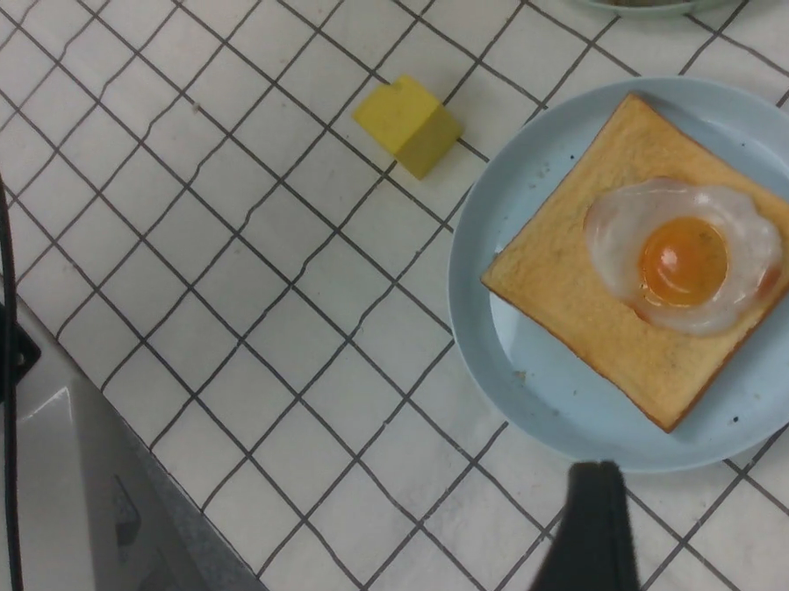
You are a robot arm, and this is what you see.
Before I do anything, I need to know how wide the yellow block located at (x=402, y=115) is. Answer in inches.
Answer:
~1.9 in
